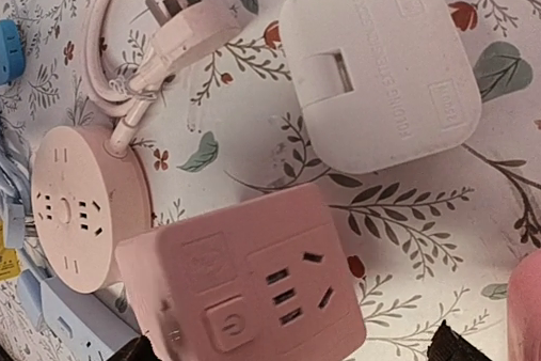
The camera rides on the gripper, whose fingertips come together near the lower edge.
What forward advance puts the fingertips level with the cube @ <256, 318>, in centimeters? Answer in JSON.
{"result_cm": 0.8}
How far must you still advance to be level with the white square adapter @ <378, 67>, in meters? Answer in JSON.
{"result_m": 0.047}
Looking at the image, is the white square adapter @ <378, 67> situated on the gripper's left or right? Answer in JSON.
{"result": "right"}
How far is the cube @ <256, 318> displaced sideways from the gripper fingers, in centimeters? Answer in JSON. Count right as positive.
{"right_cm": -1.0}
